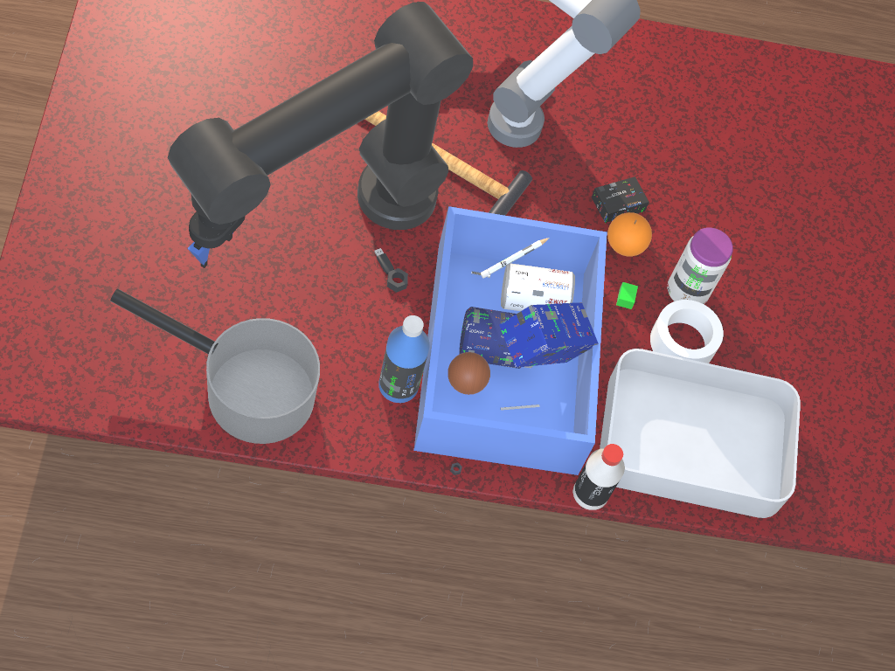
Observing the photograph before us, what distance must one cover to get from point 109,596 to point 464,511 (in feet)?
2.271

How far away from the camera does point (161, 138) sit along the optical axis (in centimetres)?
255.7

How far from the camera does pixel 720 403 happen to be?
2456 millimetres

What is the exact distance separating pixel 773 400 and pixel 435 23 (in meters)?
0.831

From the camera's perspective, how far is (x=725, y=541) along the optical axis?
3005 mm

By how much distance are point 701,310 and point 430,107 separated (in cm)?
57.1

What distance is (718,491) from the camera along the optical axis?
2.313 meters

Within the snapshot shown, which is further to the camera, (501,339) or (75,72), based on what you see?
(75,72)

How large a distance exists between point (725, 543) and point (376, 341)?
0.969 metres

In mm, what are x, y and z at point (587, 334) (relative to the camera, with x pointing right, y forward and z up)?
(217, 2332, 2)

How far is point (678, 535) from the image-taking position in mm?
2997

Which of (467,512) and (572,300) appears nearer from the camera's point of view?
(572,300)

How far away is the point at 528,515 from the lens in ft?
9.754

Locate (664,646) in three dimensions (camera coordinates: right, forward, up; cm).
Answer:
(41.4, 288.2, -59.3)

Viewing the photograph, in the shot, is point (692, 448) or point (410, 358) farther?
point (692, 448)

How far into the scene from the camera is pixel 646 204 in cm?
260.1

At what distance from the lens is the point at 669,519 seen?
7.699 ft
